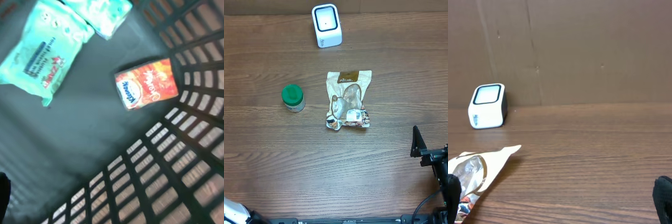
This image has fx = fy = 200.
Does the spot at (101,66) lie beyond 43 cm of the camera?
A) No
B) Yes
A

What's the camera depth reading for the orange tissue pack seen at (146,83)?
A) 26.5 cm
B) 14.6 cm
A

The teal wipes pack seen at (42,49) is less than 10 cm from camera, true?
A) Yes
B) No
B

Depth to the spot at (47,185), please.
A) 71.3 cm
B) 47.2 cm
C) 31.2 cm
C

Check whether the distance from the camera to the spot at (152,49) is below 20 cm.
A) Yes
B) No
B

Depth to the spot at (216,123), please.
A) 11.7 cm
B) 19.6 cm
B

